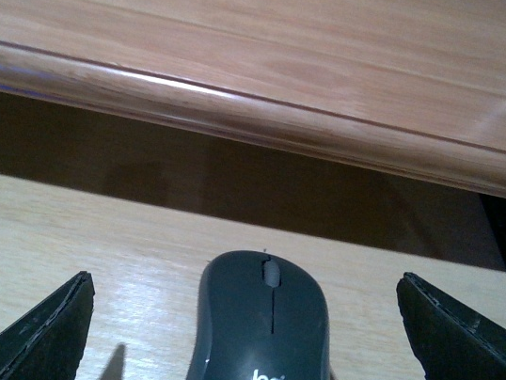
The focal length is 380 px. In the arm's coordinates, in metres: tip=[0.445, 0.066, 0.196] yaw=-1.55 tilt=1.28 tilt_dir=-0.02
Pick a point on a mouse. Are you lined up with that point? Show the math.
Mouse: at (253, 348)
Going straight down, the gripper lands at: (219, 342)
Error right in the image ≈ 0.012 m
Error up in the image ≈ -0.002 m
Image right, in the arm's axes = (cos(yaw), sin(yaw)) = (cos(-1.55), sin(-1.55)) = (0.021, -1.000)
Image up, in the arm's axes = (-sin(yaw), cos(yaw)) = (1.000, 0.021)
Move = error right × image right + error up × image up = 0.012 × (0.021, -1.000) + (-0.002) × (1.000, 0.021) = (-0.002, -0.012) m
Goal = tip + move = (0.445, 0.066) + (-0.002, -0.012) = (0.443, 0.054) m
Distance to move = √((-0.002)² + (-0.012)²) = 0.012 m
Lined up (within 0.02 m)? 0.012 < 0.02, so yes
